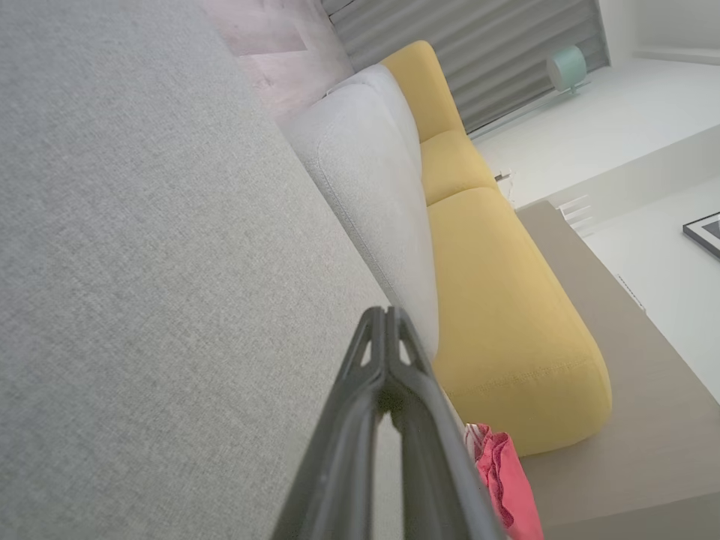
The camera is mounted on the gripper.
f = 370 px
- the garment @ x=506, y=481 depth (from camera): 49.2 cm
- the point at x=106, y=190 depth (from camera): 19.2 cm
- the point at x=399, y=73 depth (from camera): 259.8 cm
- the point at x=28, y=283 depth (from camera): 14.7 cm
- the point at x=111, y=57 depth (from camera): 23.4 cm
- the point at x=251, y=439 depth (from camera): 20.9 cm
